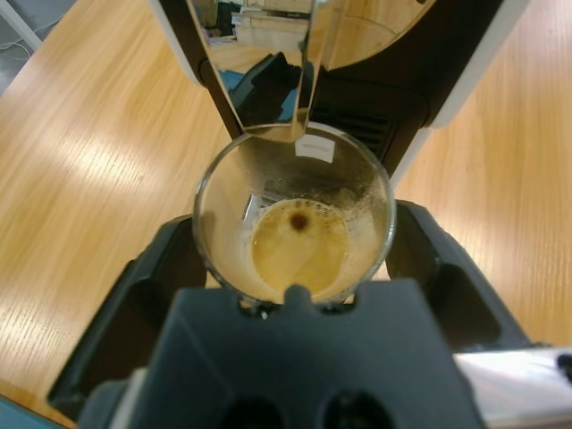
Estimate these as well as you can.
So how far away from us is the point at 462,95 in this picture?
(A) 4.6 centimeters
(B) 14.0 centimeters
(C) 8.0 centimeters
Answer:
C
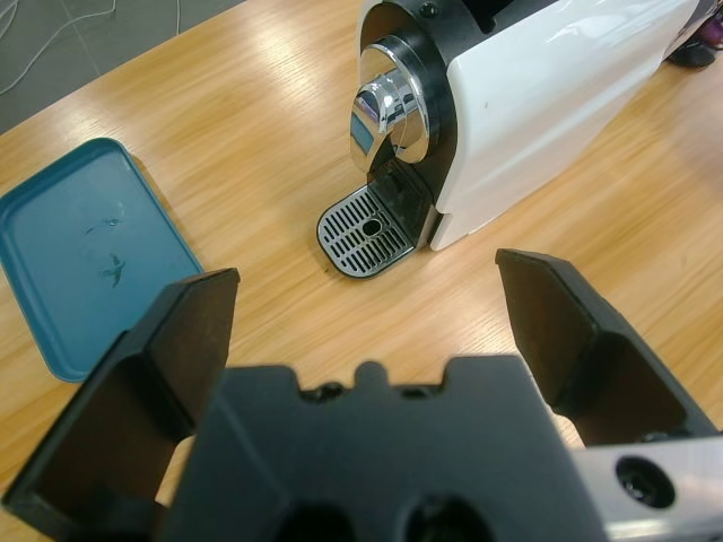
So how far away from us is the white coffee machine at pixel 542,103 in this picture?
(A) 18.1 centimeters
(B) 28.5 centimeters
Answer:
A
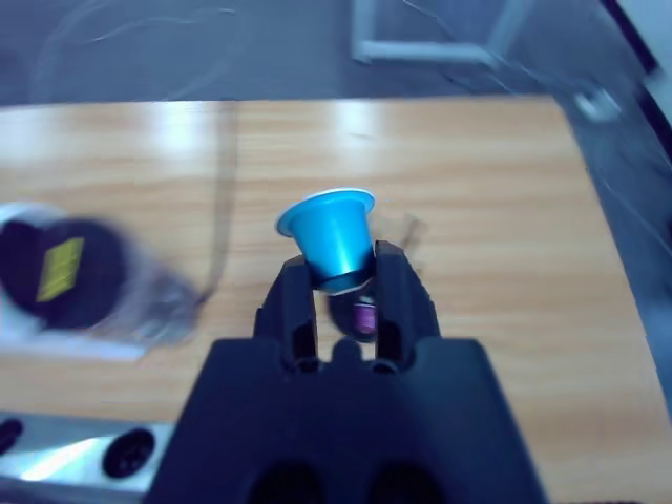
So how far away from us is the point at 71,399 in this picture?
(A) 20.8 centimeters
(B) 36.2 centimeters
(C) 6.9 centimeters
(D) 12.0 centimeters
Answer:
B
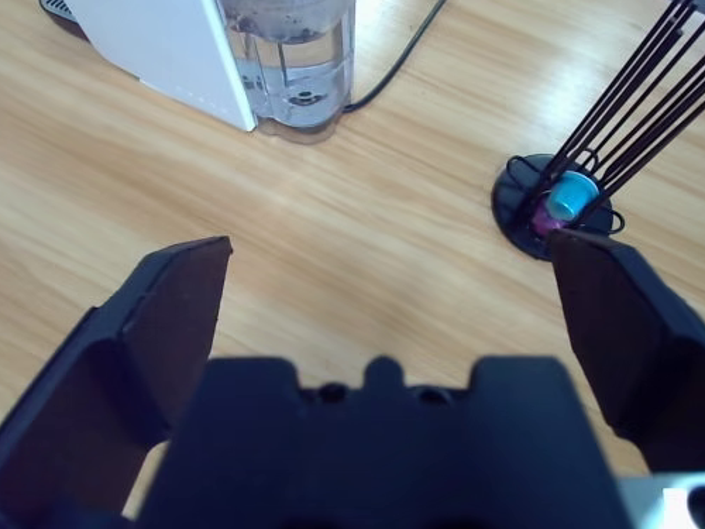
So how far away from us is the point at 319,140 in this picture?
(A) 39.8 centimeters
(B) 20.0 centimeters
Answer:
A
